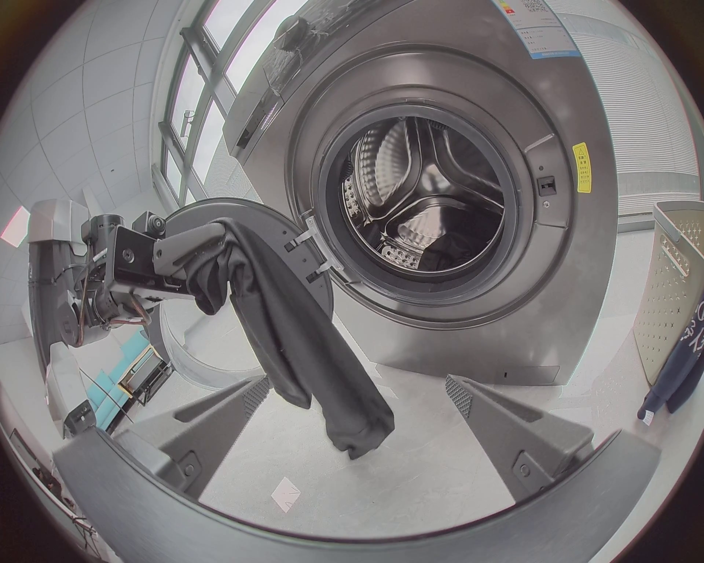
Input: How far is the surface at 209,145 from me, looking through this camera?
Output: 1.382 m
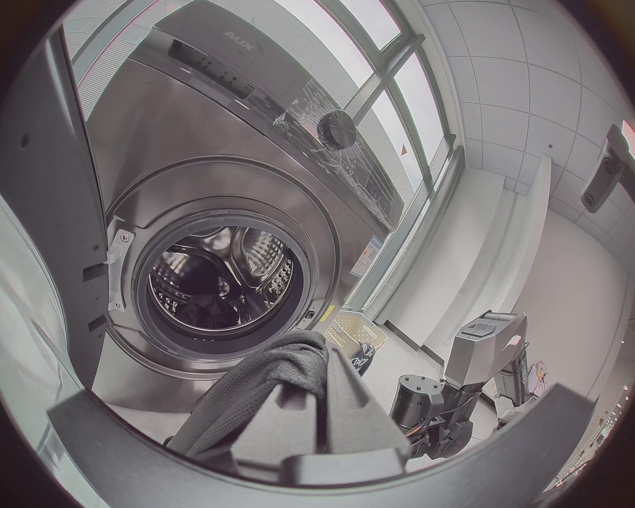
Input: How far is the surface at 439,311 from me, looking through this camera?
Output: 1.798 m
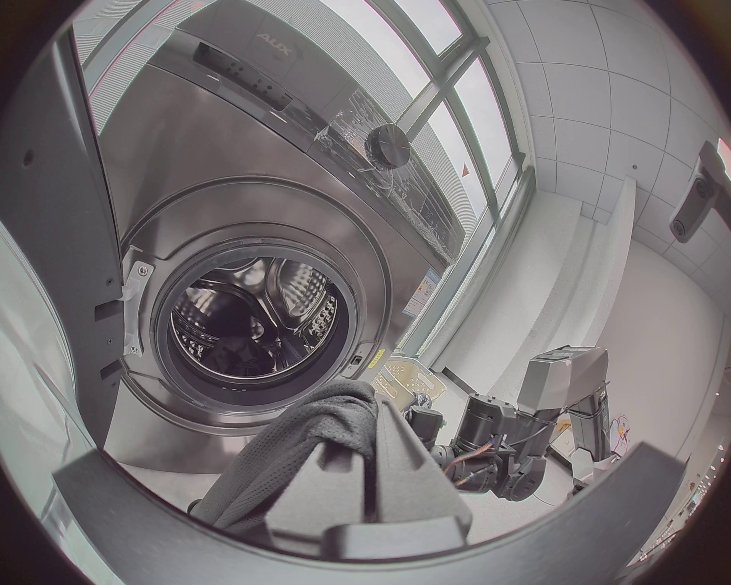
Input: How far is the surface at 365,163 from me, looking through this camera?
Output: 0.216 m
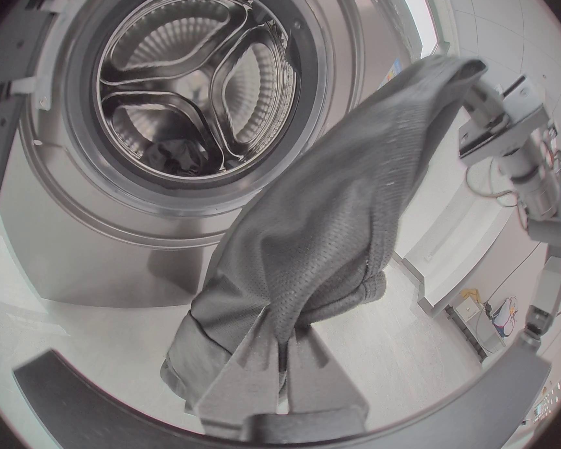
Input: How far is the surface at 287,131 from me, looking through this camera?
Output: 0.266 m
